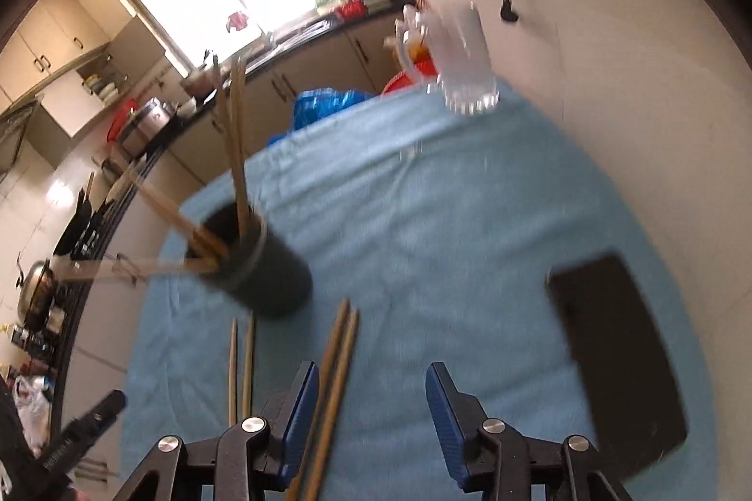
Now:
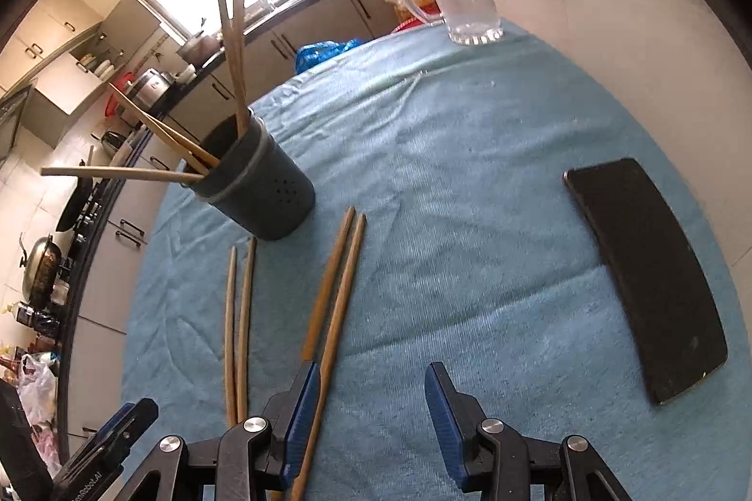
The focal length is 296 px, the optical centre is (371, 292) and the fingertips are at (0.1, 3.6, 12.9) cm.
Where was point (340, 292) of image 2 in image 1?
[335, 383]
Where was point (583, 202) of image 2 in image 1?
[561, 305]
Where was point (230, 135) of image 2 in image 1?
[231, 224]
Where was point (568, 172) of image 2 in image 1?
[551, 273]
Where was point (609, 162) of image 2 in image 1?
[593, 259]
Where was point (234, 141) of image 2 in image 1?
[235, 238]
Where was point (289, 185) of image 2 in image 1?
[287, 276]
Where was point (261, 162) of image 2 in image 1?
[261, 257]
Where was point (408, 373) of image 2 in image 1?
[395, 459]
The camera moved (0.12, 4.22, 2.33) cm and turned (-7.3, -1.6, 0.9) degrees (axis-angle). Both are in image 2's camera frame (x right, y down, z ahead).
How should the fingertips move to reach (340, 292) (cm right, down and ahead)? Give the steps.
Same point in image 1: (335, 383)
Lens distortion: too large to triangulate
Depth by eye ≈ 20.4 cm
Right of the camera = (x - centre x) × depth / focal length = (340 - 371) × 20.4 / 296 = -2.1 cm
Down from the camera = (y - centre y) × depth / focal length = (292 - 292) × 20.4 / 296 = 0.0 cm
From the fingertips = (right, down, depth) - fingertips = (-2.1, 0.0, 20.4) - (0.1, 3.6, 12.9) = (-2.2, -3.6, 7.5) cm
Between the fingers? no
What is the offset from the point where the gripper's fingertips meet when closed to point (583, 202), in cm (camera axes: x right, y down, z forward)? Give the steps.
Same point in image 1: (561, 305)
Lens distortion: too large to triangulate
Depth by eye ≈ 14.9 cm
Right of the camera ≈ 13.8 cm
Down from the camera ≈ -5.8 cm
From the fingertips = (right, down, depth) - fingertips = (13.8, -5.8, 14.9) - (0.1, 3.6, 12.9) = (13.7, -9.4, 2.0) cm
Between the fingers? no
